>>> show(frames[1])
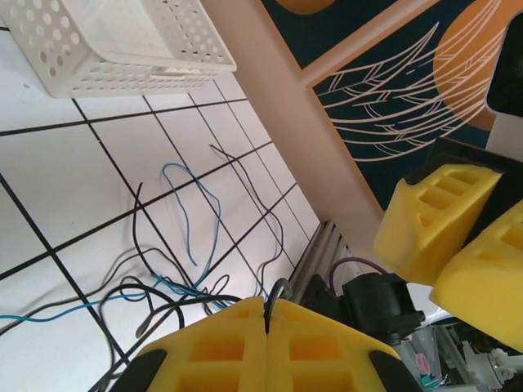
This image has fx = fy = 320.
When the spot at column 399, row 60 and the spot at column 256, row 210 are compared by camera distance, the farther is the spot at column 399, row 60.
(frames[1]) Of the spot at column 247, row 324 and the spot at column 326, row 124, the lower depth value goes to the spot at column 247, row 324.
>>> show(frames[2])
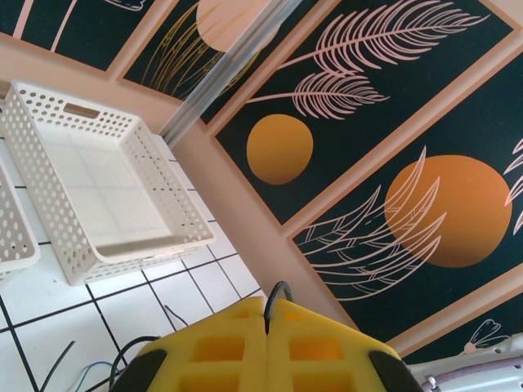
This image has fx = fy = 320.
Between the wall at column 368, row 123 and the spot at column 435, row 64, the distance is 171 mm.
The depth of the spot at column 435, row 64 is 654 mm.
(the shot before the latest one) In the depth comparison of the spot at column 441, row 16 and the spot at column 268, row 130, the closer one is the spot at column 441, row 16.
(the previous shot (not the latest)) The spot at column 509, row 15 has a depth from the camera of 522 mm.
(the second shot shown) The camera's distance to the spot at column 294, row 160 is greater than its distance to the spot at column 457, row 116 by 153 mm.
